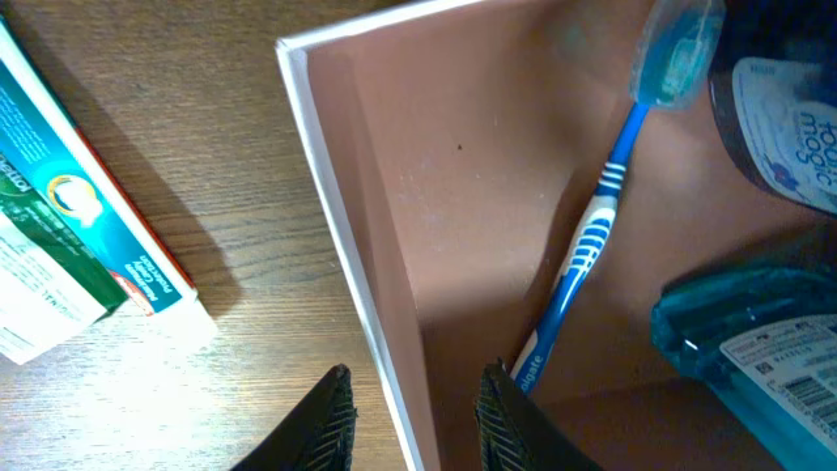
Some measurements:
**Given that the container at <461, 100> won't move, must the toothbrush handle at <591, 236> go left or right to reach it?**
left

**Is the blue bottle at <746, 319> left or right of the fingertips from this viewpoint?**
right

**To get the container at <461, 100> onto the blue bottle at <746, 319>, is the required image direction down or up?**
down

